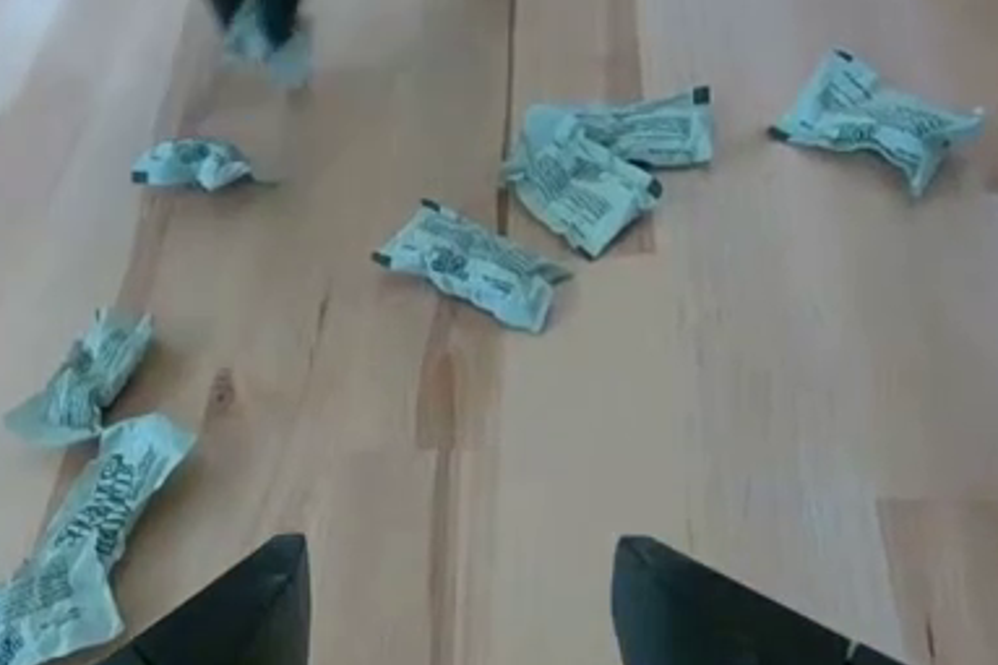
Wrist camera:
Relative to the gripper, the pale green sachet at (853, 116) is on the right.
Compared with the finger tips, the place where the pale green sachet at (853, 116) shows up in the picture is higher.
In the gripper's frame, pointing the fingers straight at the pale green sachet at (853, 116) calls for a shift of 0.125m right and 0.057m up.
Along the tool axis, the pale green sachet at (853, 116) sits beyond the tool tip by 0.164m.
